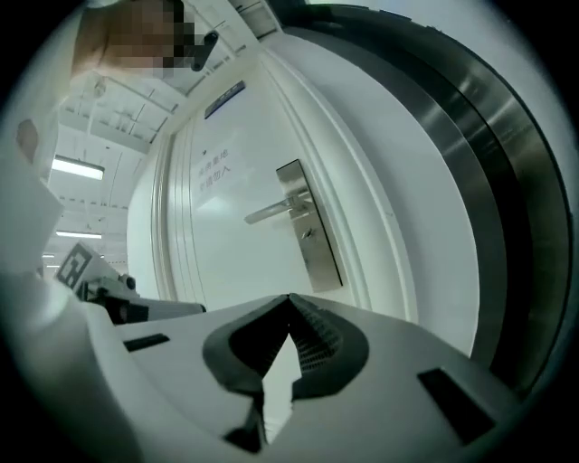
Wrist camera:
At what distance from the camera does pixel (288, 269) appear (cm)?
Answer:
33.4 centimetres
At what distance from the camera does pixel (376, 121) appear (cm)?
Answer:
23.9 centimetres
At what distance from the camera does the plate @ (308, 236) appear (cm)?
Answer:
31.1 centimetres
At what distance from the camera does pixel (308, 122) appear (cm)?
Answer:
29.4 centimetres
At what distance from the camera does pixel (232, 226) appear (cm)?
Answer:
41.4 centimetres
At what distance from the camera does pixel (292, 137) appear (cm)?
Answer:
35.5 centimetres
